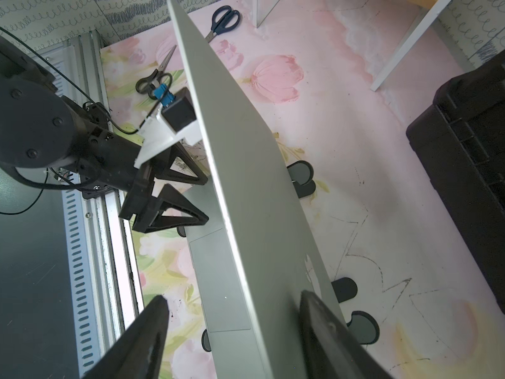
The left-right offset of the trackpad at (223, 302) with respect to the end effector is fifteen millimetres left.
The trackpad at (223, 302) is at a depth of three hundred twenty-six millimetres.
